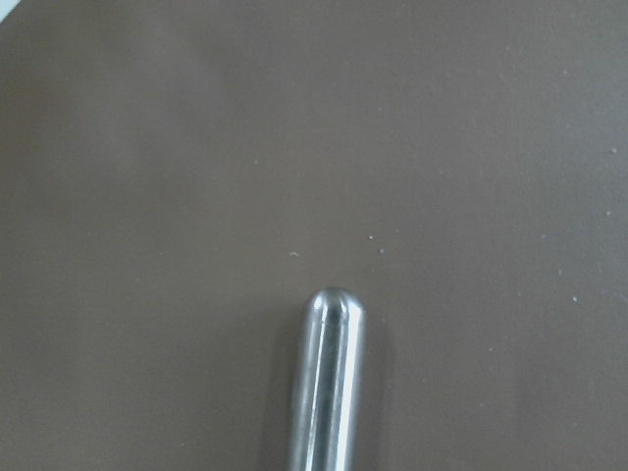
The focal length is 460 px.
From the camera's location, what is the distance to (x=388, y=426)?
0.570 feet

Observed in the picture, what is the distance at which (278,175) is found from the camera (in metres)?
0.189

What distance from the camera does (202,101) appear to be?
0.638ft

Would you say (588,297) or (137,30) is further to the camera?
(137,30)

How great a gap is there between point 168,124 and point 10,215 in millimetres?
76

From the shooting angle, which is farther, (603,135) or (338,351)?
(603,135)

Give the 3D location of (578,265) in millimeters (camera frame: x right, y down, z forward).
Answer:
(104, 11, 180)

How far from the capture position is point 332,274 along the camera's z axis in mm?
183

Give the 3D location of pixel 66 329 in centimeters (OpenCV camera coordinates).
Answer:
(-10.0, 3.7, 18.3)

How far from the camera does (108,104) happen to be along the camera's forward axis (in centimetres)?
19.6

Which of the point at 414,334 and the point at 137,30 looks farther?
the point at 137,30

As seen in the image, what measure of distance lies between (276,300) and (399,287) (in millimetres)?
49

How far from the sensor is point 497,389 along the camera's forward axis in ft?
0.574

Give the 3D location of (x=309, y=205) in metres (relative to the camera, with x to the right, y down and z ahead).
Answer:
(-0.002, -0.013, 0.187)

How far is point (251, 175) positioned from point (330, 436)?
10.5 cm

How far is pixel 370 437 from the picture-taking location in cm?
17.3

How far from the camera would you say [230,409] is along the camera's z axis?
177 mm

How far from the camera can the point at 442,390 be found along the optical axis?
17.5 centimetres

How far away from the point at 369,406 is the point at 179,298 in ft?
0.282

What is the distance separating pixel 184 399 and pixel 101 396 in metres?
0.033

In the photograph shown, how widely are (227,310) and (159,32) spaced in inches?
4.90
